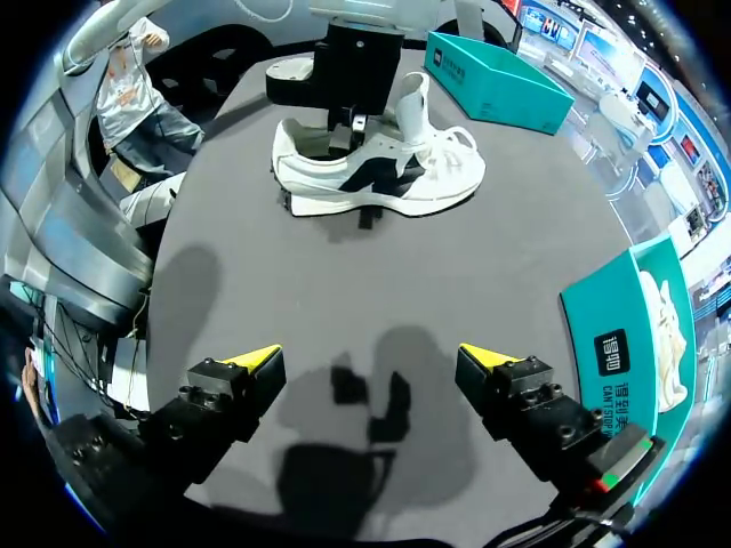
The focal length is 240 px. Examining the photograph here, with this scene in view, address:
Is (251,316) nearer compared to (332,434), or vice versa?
(332,434)

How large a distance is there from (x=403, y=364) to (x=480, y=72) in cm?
54.2

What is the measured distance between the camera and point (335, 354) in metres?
0.243

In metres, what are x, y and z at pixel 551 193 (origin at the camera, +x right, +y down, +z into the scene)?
(0.348, -0.134, 0.358)

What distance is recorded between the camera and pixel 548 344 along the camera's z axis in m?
0.243

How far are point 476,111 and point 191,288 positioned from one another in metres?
0.626

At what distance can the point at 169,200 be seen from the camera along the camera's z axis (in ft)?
1.989

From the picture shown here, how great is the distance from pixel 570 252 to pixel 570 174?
25.1 centimetres

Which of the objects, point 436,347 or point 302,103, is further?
point 436,347

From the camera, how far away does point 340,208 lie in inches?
12.19

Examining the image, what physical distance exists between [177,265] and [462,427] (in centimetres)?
43.5

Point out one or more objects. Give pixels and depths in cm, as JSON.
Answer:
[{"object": "tongue", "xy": [410, 109], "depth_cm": 20.6}]

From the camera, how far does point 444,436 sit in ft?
0.666

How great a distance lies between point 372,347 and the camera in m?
0.247

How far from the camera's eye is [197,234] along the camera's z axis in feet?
0.993

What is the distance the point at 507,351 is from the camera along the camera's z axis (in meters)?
0.243

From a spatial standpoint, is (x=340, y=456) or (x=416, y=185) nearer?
(x=340, y=456)

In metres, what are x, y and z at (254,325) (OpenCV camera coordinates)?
(-0.135, 0.073, 0.252)
